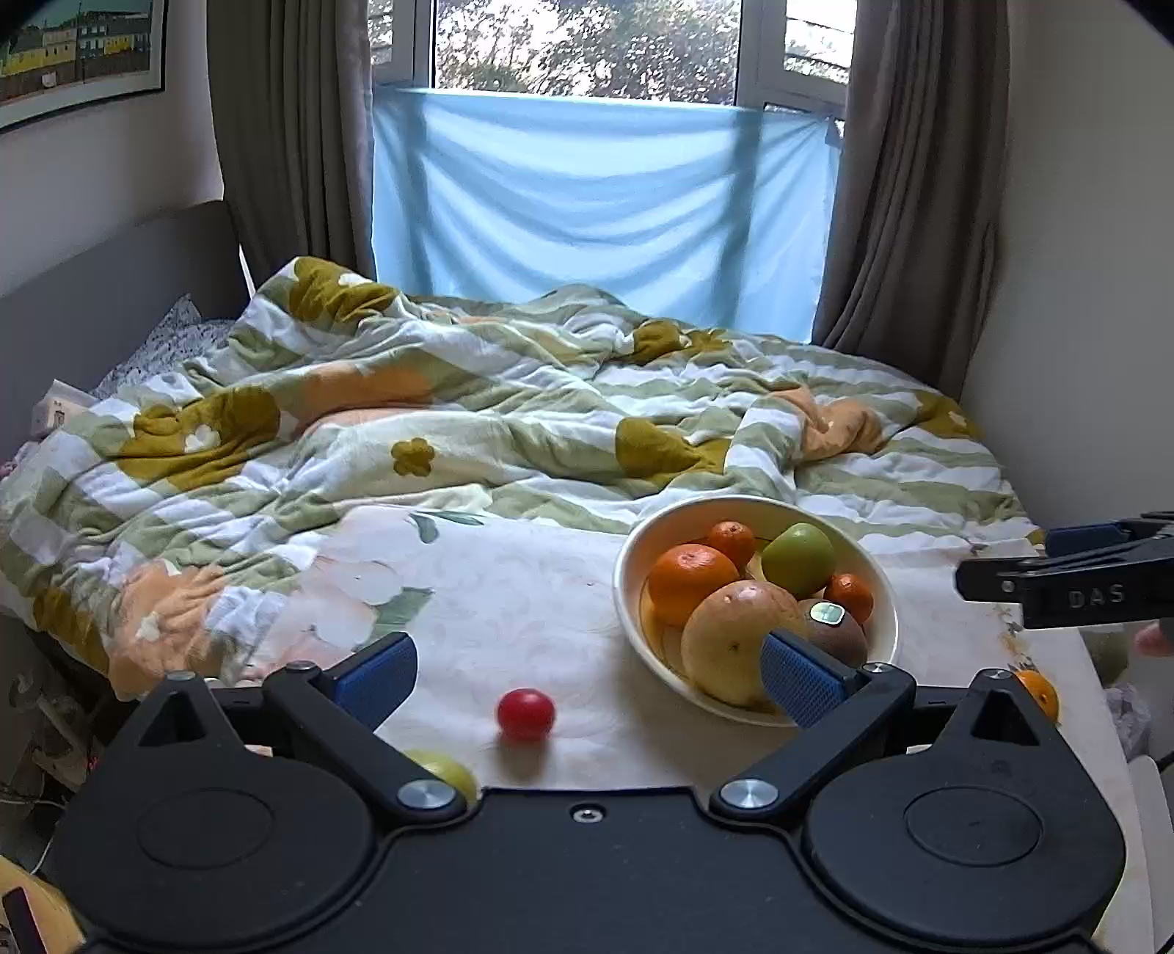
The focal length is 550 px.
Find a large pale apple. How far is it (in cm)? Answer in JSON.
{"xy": [723, 634], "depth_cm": 26.0}
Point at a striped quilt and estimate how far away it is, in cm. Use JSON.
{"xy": [165, 525], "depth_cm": 62.9}
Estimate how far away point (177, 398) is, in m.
0.766
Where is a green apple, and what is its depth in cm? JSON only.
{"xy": [800, 558], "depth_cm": 33.9}
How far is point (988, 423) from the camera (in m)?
1.054
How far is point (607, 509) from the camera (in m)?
0.717
